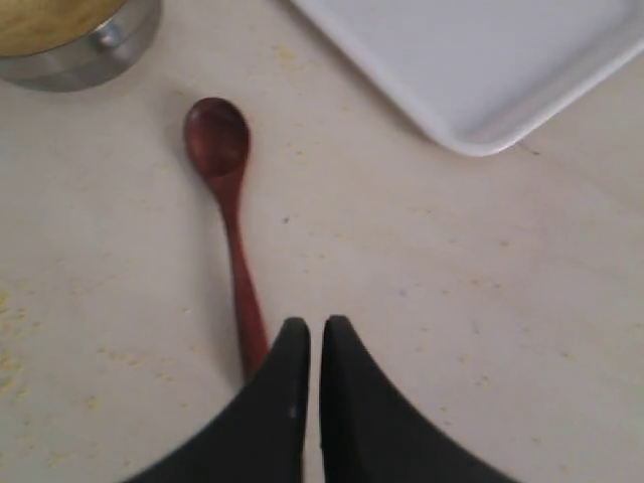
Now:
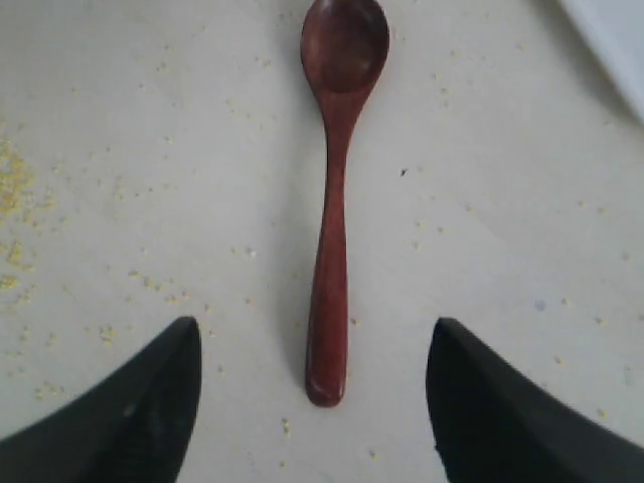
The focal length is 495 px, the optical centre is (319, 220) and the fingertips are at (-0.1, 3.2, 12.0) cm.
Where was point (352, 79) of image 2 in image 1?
[228, 164]
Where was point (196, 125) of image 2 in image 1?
[121, 225]
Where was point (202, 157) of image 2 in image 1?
[132, 248]
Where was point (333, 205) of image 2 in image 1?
[237, 258]
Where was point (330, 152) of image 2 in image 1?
[226, 219]
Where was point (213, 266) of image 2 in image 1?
[161, 328]
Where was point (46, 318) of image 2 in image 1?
[42, 403]
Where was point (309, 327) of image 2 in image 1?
[239, 352]
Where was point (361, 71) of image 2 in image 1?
[233, 157]
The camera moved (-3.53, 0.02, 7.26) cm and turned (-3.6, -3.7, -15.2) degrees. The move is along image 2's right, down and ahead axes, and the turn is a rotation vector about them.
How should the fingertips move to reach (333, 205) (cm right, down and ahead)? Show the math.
Match in image 1: (237, 258)
Lens distortion: small
Corrected for the turn = (237, 258) rotated by (3.6, 3.7, 15.2) degrees = (266, 209)
Shift in x = 266 − 333 = -67 px
Pixels from centre = 266 − 319 = -53 px
Depth = (focal length × move right − pixels from centre × move ahead) ÷ shift = (495 × (-3.53) − (-53) × 7.26) ÷ (-67) = (-1747.35 − (-384.78)) ÷ (-67) = -1362.57 ÷ (-67) = 20.3 cm
Right of the camera = (x − centre x) × depth ÷ focal length = (333 − 319) × 20.3 ÷ 495 = 0.6 cm
Down from the camera = (y − centre y) × depth ÷ focal length = (205 − 220) × 20.3 ÷ 495 = -0.6 cm
Offset = (right, down, depth) − fingertips = (0.6, -0.6, 20.3) − (-0.1, 3.2, 12.0) = (0.7, -3.8, 8.3) cm
Would the fingertips close on that exact spot? no
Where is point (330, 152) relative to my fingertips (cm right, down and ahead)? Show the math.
Match in image 1: (226, 219)
Lens distortion: small
Corrected for the turn = (226, 219) rotated by (3.6, 3.7, 15.2) degrees = (266, 168)
Shift in x = 266 − 330 = -64 px
Pixels from centre = 266 − 319 = -53 px
Depth = (focal length × move right − pixels from centre × move ahead) ÷ shift = (495 × (-3.53) − (-53) × 7.26) ÷ (-64) = (-1747.35 − (-384.78)) ÷ (-64) = -1362.57 ÷ (-64) = 21.3 cm
Right of the camera = (x − centre x) × depth ÷ focal length = (330 − 319) × 21.3 ÷ 495 = 0.5 cm
Down from the camera = (y − centre y) × depth ÷ focal length = (152 − 220) × 21.3 ÷ 495 = -2.9 cm
Offset = (right, down, depth) − fingertips = (0.5, -2.9, 21.3) − (-0.1, 3.2, 12.0) = (0.6, -6.1, 9.3) cm
Would the fingertips close on that exact spot? no
